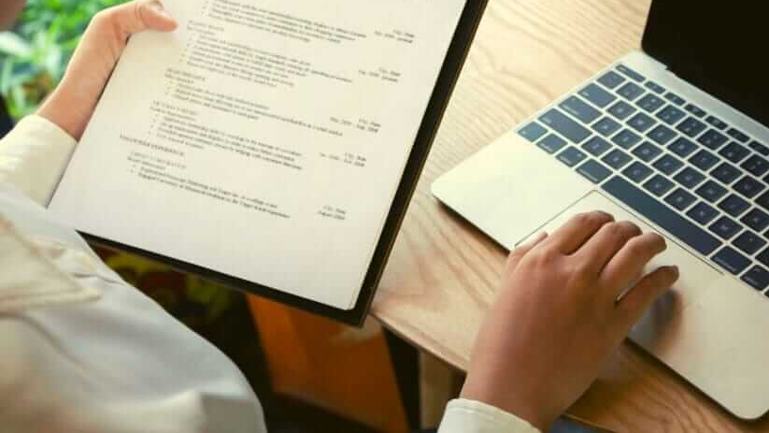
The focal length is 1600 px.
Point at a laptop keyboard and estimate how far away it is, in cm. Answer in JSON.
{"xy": [733, 199], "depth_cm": 107.4}
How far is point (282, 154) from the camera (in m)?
1.082
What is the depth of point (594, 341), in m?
0.996
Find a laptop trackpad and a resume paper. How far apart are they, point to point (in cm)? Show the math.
Laptop trackpad: pixel (670, 256), depth ≈ 104.8 cm
Resume paper: pixel (280, 72), depth ≈ 110.7 cm
Gap across the image ≈ 28.9 cm
Depth gap = 110.7 - 104.8 = 5.9 cm
Straight-line distance = √(gap across the image² + depth gap²) = √(28.9² + 5.9²) = 29.5 cm
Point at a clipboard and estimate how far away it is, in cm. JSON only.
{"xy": [448, 72], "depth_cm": 109.0}
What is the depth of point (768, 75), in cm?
109.9
